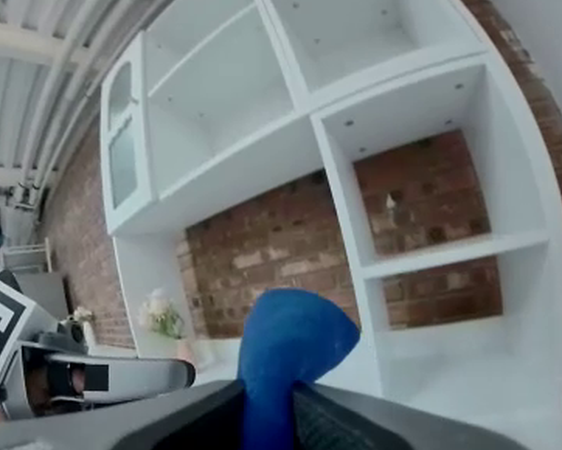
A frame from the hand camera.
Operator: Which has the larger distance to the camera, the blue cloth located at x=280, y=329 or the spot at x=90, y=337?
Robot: spot at x=90, y=337
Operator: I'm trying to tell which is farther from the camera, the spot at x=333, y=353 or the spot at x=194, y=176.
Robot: spot at x=194, y=176
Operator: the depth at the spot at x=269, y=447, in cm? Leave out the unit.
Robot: 7.5
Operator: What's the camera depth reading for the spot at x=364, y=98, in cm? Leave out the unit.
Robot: 32.1
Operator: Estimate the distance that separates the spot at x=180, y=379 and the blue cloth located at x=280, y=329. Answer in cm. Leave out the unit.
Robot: 9.7
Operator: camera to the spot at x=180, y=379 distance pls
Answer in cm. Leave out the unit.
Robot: 13.8
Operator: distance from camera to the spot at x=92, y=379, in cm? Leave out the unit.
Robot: 11.4
